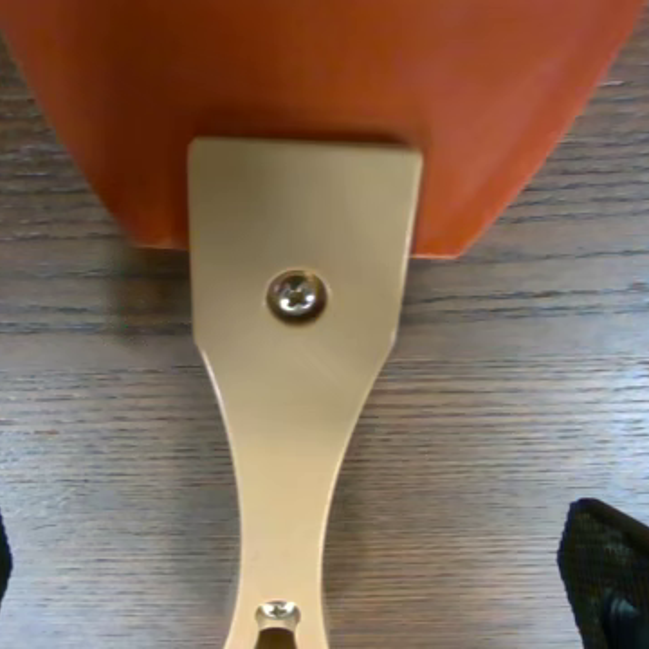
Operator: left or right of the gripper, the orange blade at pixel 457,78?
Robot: right
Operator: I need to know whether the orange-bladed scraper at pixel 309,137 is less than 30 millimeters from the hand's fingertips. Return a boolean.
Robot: False
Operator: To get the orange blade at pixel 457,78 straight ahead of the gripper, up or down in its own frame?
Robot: up
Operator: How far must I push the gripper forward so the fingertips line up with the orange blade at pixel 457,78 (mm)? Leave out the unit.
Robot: 17
